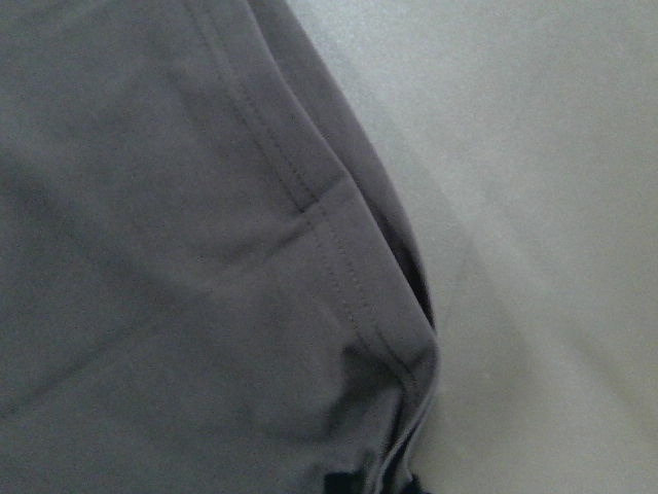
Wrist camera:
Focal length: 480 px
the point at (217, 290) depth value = 16.0 cm.
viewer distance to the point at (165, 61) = 16.9 cm.
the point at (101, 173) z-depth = 16.7 cm.
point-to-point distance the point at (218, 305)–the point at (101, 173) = 6.3 cm.
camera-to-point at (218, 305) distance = 15.9 cm.
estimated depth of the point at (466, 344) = 15.7 cm.
